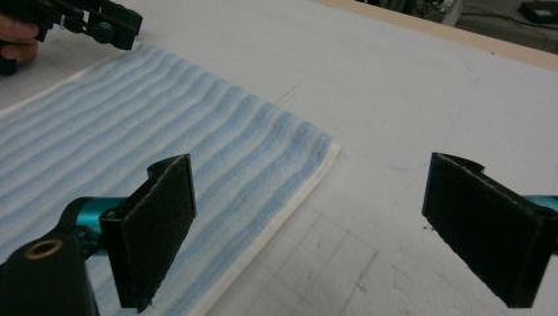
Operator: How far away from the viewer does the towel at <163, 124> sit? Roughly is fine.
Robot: 244 mm
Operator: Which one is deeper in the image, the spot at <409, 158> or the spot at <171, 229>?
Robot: the spot at <409, 158>
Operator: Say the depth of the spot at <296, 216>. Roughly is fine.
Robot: 185 mm
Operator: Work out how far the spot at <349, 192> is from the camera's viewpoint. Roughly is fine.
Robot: 195 mm
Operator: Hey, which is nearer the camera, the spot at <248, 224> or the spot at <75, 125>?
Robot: the spot at <248, 224>
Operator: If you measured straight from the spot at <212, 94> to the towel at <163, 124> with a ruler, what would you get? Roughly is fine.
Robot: 53 mm
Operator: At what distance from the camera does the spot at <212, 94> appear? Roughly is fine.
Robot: 267 mm
